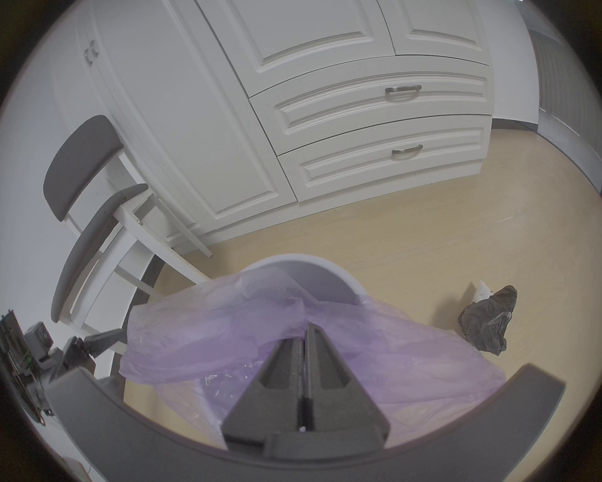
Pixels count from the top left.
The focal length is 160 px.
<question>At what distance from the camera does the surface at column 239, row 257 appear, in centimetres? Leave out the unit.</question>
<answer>63.5</answer>
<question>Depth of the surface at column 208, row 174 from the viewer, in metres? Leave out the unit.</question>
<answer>0.484</answer>
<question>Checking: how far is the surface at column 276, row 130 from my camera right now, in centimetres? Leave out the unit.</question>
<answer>39.2</answer>
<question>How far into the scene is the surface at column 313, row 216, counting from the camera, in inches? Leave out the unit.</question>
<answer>24.8</answer>
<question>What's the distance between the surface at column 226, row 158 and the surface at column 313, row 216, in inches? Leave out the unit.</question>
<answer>14.7</answer>
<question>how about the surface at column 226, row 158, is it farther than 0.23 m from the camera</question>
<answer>yep</answer>
